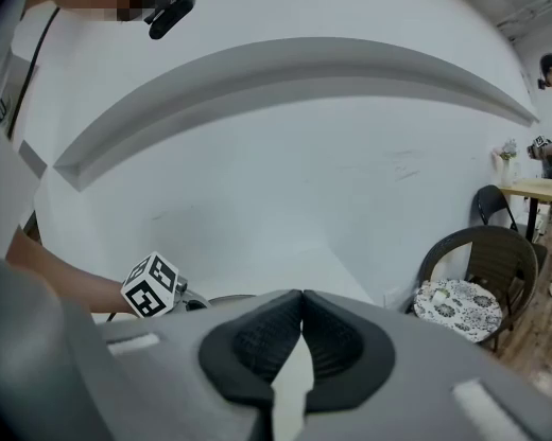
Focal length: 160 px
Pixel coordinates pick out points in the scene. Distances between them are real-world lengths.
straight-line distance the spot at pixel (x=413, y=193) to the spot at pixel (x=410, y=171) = 11 centimetres.
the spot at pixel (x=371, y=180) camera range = 56 centimetres.
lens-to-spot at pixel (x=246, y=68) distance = 44 centimetres.
